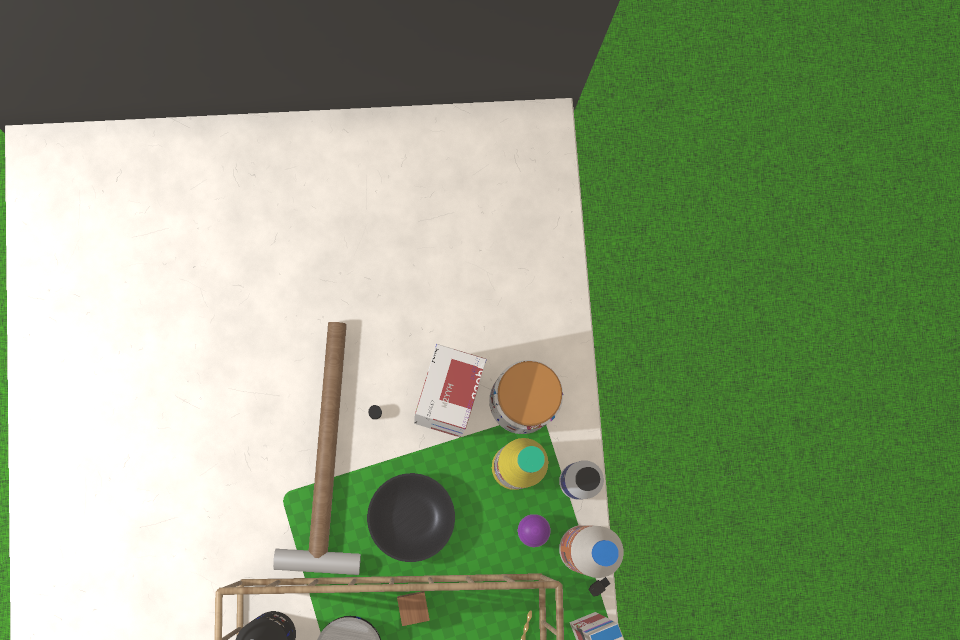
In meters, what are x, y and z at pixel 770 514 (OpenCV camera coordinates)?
(0.543, 0.364, 2.266)

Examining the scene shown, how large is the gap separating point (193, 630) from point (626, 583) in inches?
36.56

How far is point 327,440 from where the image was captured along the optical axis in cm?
158.4

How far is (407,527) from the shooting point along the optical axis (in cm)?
159.3

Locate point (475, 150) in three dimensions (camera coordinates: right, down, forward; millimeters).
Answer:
(-6, -236, 1686)

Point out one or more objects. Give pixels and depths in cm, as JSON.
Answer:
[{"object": "jar", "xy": [526, 397], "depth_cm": 151.8}, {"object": "bottle", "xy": [591, 550], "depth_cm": 143.9}]

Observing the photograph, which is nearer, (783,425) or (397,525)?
(397,525)

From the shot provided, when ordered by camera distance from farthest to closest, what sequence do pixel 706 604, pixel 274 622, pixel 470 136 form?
1. pixel 706 604
2. pixel 470 136
3. pixel 274 622

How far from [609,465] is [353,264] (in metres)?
0.82

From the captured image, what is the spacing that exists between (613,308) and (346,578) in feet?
3.03

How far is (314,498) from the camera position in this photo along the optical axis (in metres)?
1.58

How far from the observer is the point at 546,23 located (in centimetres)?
143.6

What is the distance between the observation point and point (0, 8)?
1.29 metres

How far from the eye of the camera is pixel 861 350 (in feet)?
7.63

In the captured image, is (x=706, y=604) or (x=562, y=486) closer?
(x=562, y=486)

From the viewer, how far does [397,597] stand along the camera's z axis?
155.9 centimetres

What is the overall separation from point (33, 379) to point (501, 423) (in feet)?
2.04

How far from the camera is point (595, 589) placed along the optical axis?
159.2cm
